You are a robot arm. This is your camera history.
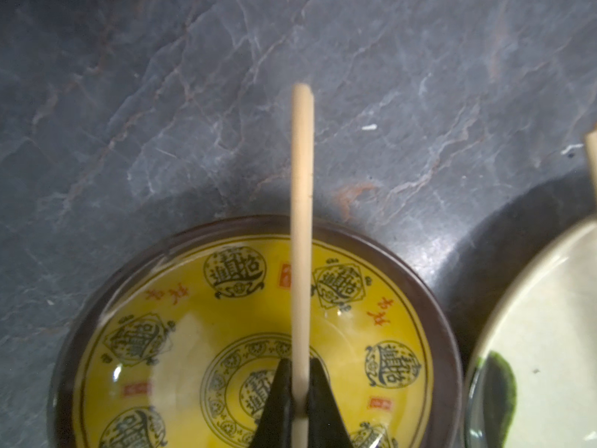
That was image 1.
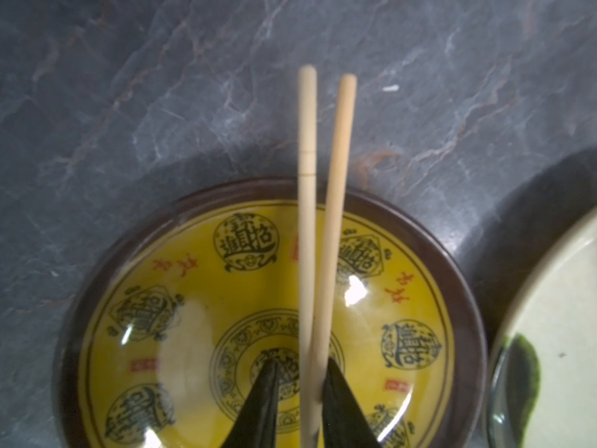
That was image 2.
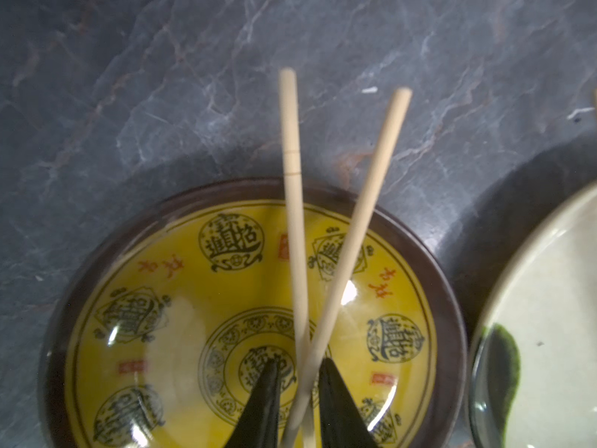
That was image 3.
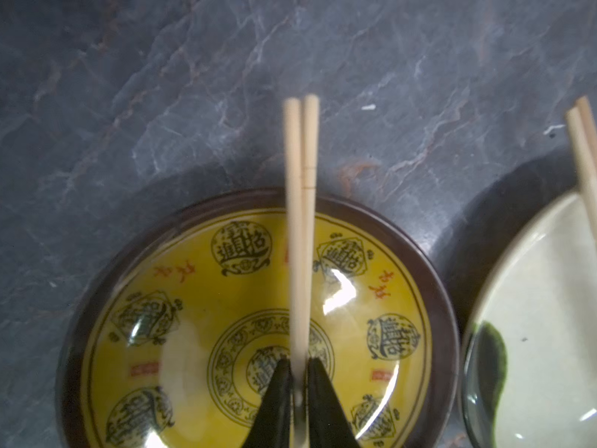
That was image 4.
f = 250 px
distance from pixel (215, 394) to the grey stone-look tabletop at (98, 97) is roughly 11.4 centimetres
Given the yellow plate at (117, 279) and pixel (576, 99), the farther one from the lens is pixel (576, 99).
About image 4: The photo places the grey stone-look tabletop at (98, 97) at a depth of 8.5 centimetres.
